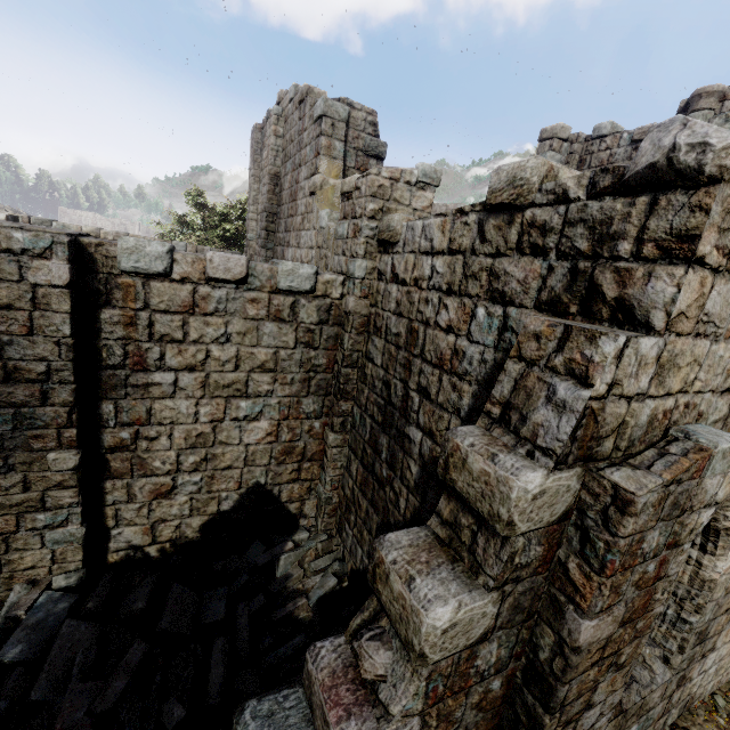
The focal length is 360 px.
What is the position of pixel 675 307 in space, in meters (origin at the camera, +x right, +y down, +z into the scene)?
(2.09, -0.39, 2.45)

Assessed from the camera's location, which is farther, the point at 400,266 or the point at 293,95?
the point at 293,95

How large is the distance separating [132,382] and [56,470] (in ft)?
5.11

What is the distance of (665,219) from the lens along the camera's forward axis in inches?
98.6

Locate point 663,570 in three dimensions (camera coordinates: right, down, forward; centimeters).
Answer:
(243, 168, 298)

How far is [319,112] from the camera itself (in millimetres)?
9484

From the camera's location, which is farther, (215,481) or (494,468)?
(215,481)

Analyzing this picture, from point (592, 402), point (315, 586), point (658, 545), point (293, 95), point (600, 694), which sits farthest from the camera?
point (293, 95)

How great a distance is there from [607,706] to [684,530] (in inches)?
78.1

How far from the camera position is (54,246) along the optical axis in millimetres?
4574

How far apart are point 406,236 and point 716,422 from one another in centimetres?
423

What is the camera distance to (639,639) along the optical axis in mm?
3248

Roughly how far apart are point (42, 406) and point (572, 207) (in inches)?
266

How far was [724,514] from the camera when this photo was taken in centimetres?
457

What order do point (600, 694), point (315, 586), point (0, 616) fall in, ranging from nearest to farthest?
point (600, 694), point (0, 616), point (315, 586)

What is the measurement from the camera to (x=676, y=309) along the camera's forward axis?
247 centimetres

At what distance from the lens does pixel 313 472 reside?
765cm

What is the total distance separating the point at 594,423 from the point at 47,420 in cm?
654

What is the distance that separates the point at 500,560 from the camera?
99.3 inches

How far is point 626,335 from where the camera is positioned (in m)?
2.30

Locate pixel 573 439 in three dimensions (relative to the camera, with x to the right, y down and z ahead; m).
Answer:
(1.37, 0.49, 2.40)

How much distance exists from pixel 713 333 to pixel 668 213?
1.05 metres

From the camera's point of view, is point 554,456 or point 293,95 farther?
point 293,95
